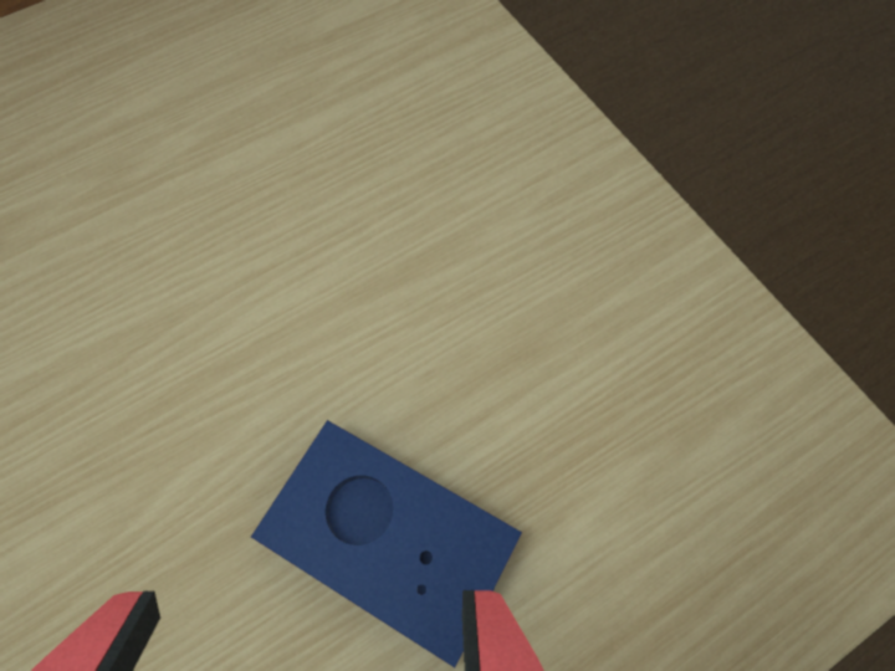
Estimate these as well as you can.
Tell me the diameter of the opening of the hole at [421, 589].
About 0.5 centimeters.
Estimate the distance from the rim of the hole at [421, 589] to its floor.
About 0.7 centimeters.
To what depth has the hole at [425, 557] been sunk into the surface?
About 1.4 centimeters.
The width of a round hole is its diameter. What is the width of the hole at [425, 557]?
About 0.7 centimeters.
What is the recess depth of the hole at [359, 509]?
About 1.3 centimeters.
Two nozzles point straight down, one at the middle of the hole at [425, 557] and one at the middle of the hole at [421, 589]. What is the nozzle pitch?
About 1.6 centimeters.
